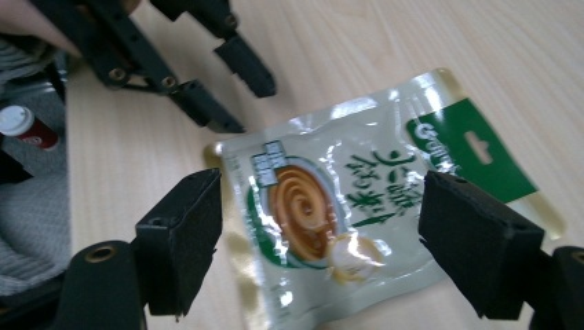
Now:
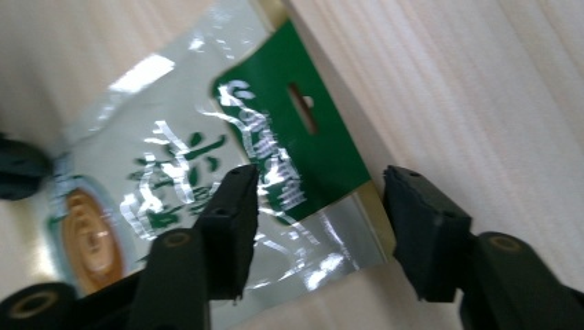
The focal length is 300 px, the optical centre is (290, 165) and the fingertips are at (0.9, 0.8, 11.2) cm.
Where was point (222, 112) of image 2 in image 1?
[412, 141]
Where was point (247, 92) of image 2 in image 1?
[432, 132]
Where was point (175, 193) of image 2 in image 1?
[378, 184]
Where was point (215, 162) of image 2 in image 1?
[407, 171]
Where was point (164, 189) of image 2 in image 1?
[371, 180]
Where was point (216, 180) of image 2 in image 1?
[407, 183]
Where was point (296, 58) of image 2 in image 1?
[471, 118]
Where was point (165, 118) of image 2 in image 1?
[371, 136]
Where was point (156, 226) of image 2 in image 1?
[364, 203]
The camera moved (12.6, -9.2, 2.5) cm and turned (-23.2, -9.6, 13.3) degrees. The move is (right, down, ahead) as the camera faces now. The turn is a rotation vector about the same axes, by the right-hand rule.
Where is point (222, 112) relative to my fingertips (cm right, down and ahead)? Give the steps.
In image 1: (412, 141)
Lens distortion: small
With the camera's turn undone = (412, 141) rotated by (23.2, 9.6, -13.3) degrees = (473, -46)
Parallax in x = 473 - 222 = 251 px
Pixels from centre = 473 - 290 = 183 px
Depth = (focal length * move right - pixels from centre * move ahead) / parallax = (300 * 12.6 - 183 * 2.5) / 251 = (3780 - 457.5) / 251 = 3322.5 / 251 = 13.2 cm
Right of the camera = (x - centre x) * depth / focal length = (222 - 290) * 13.2 / 300 = -3.0 cm
Down from the camera = (y - centre y) * depth / focal length = (112 - 165) * 13.2 / 300 = -2.3 cm
Offset = (right, down, depth) - fingertips = (-3.0, -2.3, 13.2) - (0.9, 0.8, 11.2) = (-3.9, -3.1, 2.0) cm
If I closed now, would that point be between the fingertips? no
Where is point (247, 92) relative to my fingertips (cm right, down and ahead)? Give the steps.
In image 1: (432, 132)
Lens distortion: small
With the camera's turn undone = (432, 132) rotated by (23.2, 9.6, -13.3) degrees = (501, -68)
Parallax in x = 501 - 247 = 254 px
Pixels from centre = 501 - 290 = 211 px
Depth = (focal length * move right - pixels from centre * move ahead) / parallax = (300 * 12.6 - 211 * 2.5) / 254 = (3780 - 527.5) / 254 = 3252.5 / 254 = 12.8 cm
Right of the camera = (x - centre x) * depth / focal length = (247 - 290) * 12.8 / 300 = -1.8 cm
Down from the camera = (y - centre y) * depth / focal length = (92 - 165) * 12.8 / 300 = -3.1 cm
Offset = (right, down, depth) - fingertips = (-1.8, -3.1, 12.8) - (0.9, 0.8, 11.2) = (-2.7, -3.9, 1.6) cm
If I closed now, would that point be between the fingertips? no
